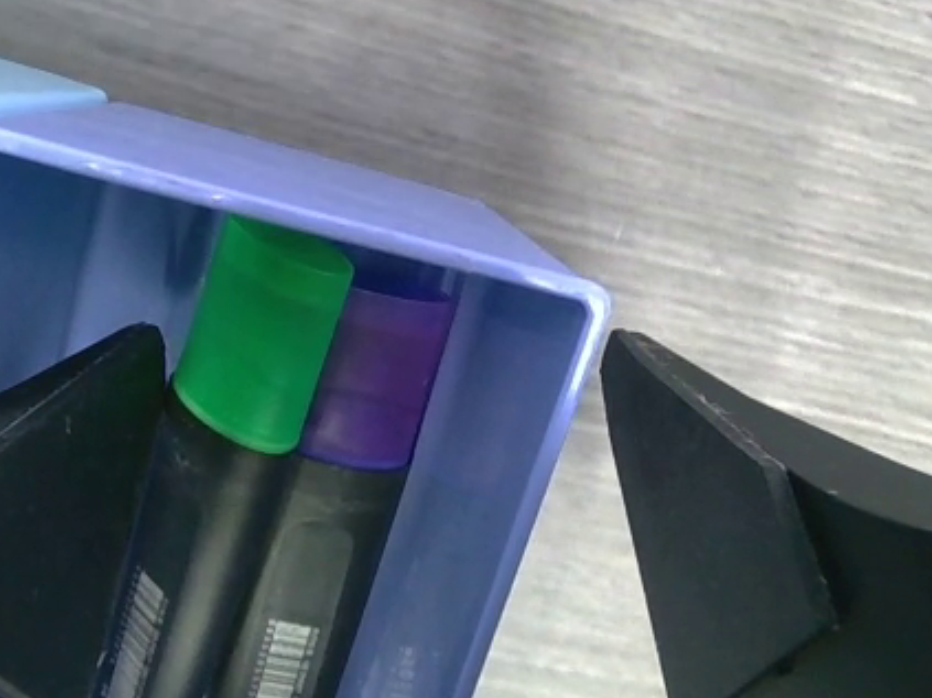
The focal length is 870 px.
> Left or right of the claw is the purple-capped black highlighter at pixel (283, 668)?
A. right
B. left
B
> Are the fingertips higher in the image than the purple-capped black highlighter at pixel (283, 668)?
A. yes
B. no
A
